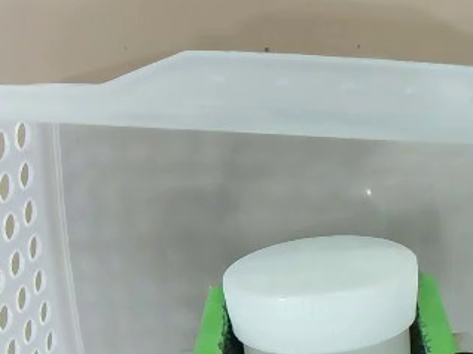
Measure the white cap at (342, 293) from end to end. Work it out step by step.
Actual span ≈ 4.8 cm
Edge pixels: (226, 305), (417, 286)
Span in pixels = √((417 − 226)² + (305 − 286)²) = 192 px
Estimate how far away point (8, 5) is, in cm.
14.8
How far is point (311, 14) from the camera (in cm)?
15.2
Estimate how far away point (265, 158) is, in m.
0.16
